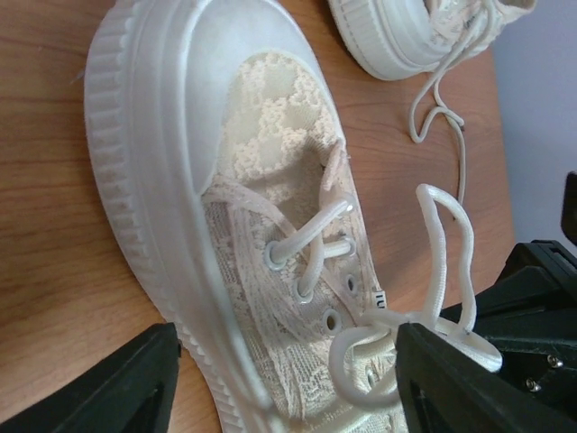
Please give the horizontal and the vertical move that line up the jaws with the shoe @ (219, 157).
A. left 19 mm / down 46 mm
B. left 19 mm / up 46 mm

B

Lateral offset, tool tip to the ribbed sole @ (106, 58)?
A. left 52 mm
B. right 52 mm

A

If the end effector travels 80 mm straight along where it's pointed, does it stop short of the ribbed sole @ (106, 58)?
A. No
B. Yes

A

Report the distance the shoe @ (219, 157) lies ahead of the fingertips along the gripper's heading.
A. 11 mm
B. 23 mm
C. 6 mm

B

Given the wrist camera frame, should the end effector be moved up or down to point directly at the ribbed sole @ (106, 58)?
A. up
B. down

A

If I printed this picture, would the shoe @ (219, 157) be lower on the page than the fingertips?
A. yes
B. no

B

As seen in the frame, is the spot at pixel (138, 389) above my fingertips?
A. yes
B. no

B

